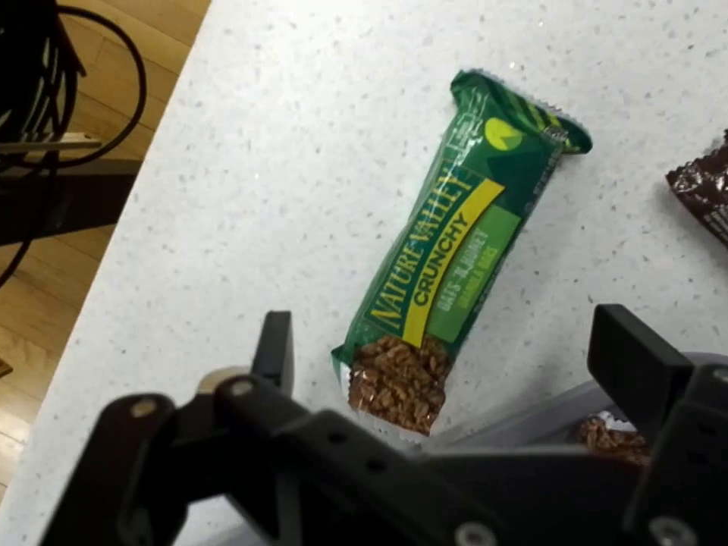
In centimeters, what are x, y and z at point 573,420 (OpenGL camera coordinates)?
(8.1, -5.7, -21.9)

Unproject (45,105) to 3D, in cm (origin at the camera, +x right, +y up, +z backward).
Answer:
(-24.9, 13.1, -42.1)

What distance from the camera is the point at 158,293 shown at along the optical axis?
0.236m

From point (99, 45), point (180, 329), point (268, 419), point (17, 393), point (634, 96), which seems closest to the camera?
point (268, 419)

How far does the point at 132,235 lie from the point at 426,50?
0.142m

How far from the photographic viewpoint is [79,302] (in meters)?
1.155

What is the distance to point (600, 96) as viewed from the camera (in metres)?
0.215

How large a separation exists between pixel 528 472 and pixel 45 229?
66.1 cm

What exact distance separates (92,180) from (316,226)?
1.794ft

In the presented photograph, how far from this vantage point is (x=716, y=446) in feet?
0.289

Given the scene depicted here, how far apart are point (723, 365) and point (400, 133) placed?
138mm

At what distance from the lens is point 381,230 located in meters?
0.227

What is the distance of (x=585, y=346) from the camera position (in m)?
0.233

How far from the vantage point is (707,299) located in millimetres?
227

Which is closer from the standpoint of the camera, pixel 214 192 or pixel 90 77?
pixel 214 192

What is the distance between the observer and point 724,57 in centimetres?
21.1

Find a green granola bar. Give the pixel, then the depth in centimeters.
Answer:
(440,249), 20.3 centimeters

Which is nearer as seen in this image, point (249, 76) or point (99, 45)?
point (249, 76)
